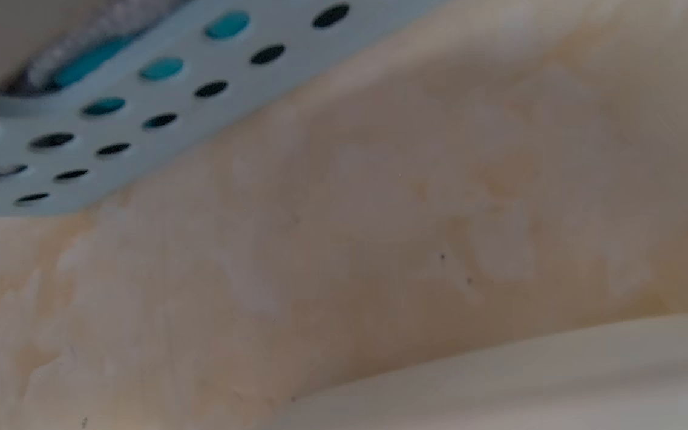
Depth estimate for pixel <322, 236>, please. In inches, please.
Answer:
Roughly 4.2in
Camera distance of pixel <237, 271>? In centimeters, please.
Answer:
Roughly 11.5cm
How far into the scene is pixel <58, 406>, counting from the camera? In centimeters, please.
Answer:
Roughly 13.4cm
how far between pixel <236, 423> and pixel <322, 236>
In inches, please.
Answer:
Roughly 2.3in
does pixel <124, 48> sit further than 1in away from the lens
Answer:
Yes
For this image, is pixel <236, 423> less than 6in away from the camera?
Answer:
Yes
